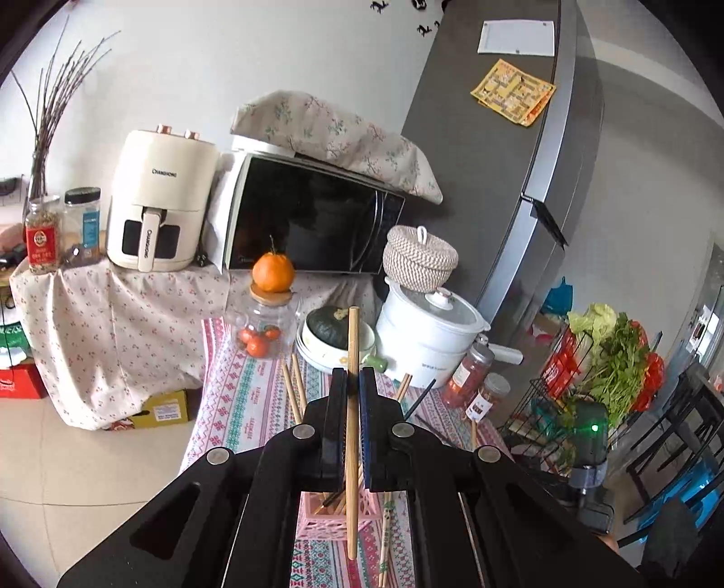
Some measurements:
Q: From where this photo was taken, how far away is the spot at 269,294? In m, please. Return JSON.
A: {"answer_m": 0.504}
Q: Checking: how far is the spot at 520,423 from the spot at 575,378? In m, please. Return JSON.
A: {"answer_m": 0.220}
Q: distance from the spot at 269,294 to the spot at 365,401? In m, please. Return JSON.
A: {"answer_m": 0.442}
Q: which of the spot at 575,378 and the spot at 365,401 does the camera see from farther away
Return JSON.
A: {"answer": "spot at 575,378"}
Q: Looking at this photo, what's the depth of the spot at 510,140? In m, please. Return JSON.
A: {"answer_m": 0.637}
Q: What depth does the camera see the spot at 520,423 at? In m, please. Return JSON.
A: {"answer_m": 0.630}
